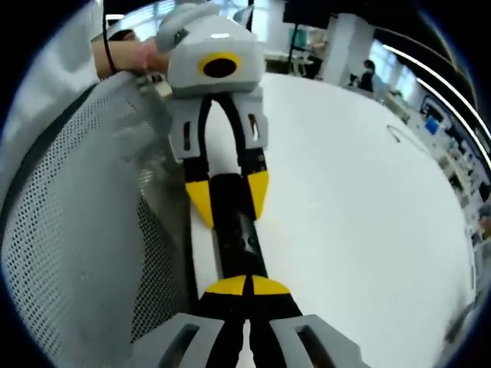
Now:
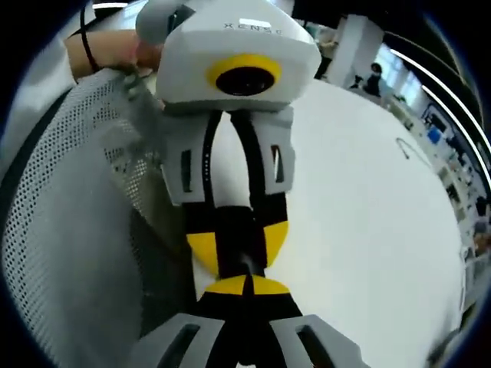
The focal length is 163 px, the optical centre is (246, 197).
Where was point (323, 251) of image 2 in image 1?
[312, 210]
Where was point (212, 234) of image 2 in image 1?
[206, 182]
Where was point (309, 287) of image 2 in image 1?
[301, 241]
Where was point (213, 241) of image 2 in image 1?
[207, 188]
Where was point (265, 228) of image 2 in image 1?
[248, 176]
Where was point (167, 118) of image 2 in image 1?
[176, 100]
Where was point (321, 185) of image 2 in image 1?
[307, 159]
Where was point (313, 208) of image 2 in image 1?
[300, 176]
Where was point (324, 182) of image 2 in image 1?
[310, 156]
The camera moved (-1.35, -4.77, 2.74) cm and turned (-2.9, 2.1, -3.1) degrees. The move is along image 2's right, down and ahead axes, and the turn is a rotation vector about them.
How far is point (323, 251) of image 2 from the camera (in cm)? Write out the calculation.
Match in image 1: (312, 210)
Lens distortion: too large to triangulate
Depth ≈ 15.5 cm
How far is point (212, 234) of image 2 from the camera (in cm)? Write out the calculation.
Match in image 1: (206, 182)
Lens distortion: small
Corrected for the turn = (206, 182) rotated by (2.9, -2.1, 3.1) degrees = (200, 171)
Disparity in y = 171 - 234 = -63 px
Pixels from centre = 171 - 197 = -26 px
Depth = (focal length × move down - pixels from centre × move ahead) / disparity = (163 × (-4.77) - (-26) × 2.74) / (-63) = (-777.51 - (-71.24)) / (-63) = -706.27 / (-63) = 11.2 cm
